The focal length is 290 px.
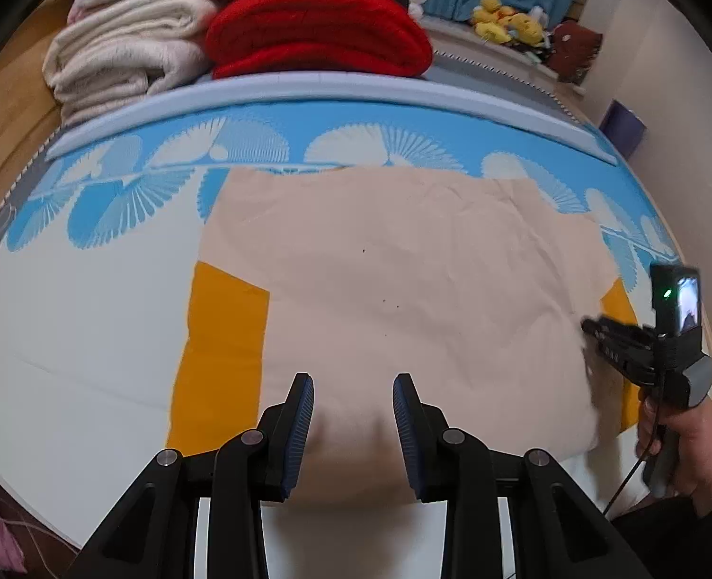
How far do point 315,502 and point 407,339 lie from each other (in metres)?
0.169

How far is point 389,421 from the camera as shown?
0.230 meters

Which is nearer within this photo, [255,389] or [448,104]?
[255,389]

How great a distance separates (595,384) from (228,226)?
0.491m

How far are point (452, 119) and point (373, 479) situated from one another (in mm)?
670

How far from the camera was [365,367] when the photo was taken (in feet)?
0.816

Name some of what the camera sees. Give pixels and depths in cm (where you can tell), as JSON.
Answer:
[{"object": "red blanket", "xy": [319, 27]}, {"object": "large beige garment", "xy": [395, 279], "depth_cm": 29.5}, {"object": "bed sheet", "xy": [73, 344]}, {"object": "folded cream blanket", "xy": [115, 65]}]

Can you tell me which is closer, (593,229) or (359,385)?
(359,385)

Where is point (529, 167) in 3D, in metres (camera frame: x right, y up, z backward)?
(0.370, 0.267, -0.506)

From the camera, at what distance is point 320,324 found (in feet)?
0.871

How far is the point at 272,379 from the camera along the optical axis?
0.786ft

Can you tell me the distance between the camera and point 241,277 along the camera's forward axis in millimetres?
281

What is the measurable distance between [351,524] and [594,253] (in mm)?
514

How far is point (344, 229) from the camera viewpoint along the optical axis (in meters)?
0.318

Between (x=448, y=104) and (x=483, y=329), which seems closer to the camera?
(x=483, y=329)

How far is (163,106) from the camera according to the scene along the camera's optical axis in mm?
453

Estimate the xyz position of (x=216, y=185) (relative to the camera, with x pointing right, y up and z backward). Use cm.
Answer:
(-19.7, 15.0, -36.5)

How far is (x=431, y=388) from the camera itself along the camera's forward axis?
24.4 cm
